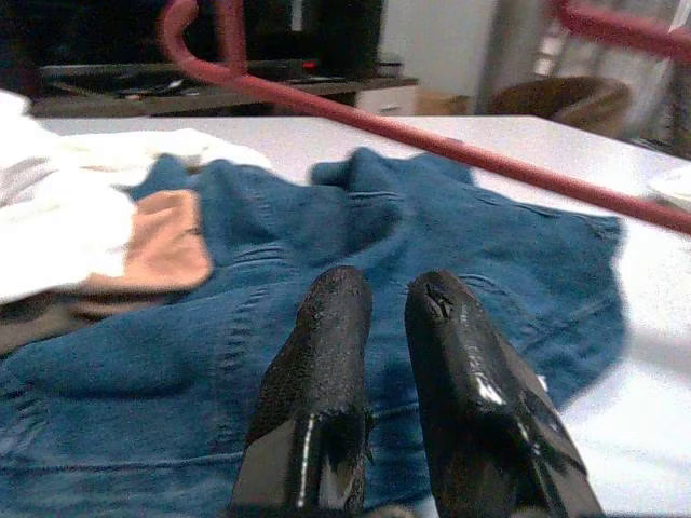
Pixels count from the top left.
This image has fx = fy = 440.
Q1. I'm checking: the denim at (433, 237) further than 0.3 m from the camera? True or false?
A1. False.

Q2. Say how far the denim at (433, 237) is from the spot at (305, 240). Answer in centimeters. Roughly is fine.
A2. 8

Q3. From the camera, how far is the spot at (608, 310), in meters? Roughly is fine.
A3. 0.20

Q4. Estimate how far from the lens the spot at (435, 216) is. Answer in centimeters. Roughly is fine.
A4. 25

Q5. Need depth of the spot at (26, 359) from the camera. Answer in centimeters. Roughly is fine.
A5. 15

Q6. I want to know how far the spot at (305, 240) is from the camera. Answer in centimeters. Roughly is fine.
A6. 26

